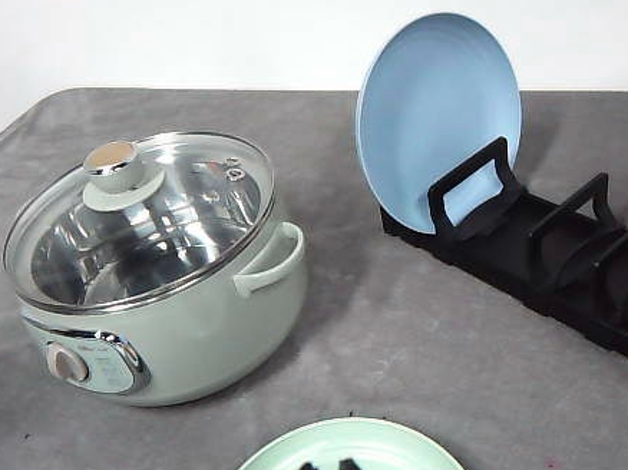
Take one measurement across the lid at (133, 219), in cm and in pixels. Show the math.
Real span ~ 23.5 cm
Edge pixels: (5, 266), (271, 171)
Span in the image = sqrt((271 - 5)**2 + (266 - 171)**2) = 282 px
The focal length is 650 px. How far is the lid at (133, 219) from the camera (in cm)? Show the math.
Distance = focal length * real span / span in the image = 650 * 23.5 / 282 = 54.2 cm
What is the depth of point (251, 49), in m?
0.944
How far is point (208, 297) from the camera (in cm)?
48.8
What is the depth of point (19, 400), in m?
0.624
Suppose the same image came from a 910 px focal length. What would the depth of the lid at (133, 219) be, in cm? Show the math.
Distance = focal length * real span / span in the image = 910 * 23.5 / 282 = 75.8 cm
